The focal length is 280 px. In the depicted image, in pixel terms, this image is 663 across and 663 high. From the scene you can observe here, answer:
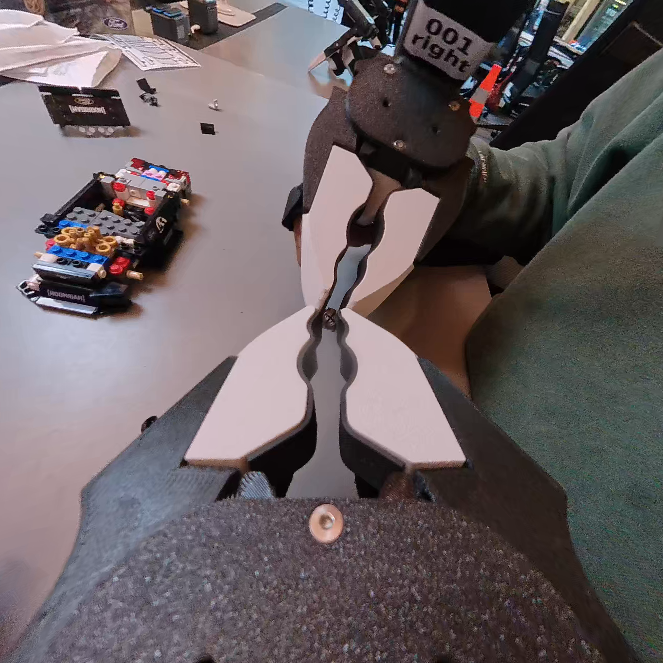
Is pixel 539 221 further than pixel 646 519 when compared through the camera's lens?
Yes

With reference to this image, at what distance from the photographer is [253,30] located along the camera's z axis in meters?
0.84

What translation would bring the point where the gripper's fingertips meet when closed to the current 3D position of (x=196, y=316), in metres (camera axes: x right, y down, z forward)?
(-0.099, -0.002, 0.062)

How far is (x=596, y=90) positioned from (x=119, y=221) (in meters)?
0.95

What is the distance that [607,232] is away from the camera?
0.594 feet

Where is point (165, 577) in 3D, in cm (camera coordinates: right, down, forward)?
(-2.5, 3.7, 4.2)

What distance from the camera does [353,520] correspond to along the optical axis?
0.162ft

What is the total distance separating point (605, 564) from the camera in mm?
123

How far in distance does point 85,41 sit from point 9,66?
0.327 ft

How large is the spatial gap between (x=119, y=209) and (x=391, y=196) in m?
0.20

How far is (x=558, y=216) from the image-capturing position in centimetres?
28.0

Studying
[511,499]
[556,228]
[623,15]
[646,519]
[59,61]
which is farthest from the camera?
[623,15]

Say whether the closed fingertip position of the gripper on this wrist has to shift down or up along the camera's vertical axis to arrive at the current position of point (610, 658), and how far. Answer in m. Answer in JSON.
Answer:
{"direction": "down", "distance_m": 0.055}

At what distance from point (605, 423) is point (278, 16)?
60.49 inches

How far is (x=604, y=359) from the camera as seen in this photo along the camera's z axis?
155 mm

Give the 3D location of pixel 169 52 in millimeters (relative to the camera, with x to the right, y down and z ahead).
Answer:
(-258, -442, 441)

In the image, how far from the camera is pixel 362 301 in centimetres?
14.5

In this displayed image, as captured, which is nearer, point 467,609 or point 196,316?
point 467,609

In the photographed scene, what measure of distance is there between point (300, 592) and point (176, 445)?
0.04 m

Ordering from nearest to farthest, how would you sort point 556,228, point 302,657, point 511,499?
point 302,657
point 511,499
point 556,228

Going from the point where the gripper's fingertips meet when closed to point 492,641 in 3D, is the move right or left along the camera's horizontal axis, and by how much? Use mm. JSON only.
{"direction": "right", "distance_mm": 23}

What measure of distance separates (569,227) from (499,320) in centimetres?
8.3

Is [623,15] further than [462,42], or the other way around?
[623,15]

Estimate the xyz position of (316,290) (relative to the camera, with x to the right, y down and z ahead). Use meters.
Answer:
(-0.008, -0.021, 0.142)

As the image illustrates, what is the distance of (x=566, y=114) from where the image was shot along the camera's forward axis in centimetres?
66.0

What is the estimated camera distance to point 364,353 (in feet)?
0.32

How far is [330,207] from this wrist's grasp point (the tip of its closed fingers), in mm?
54
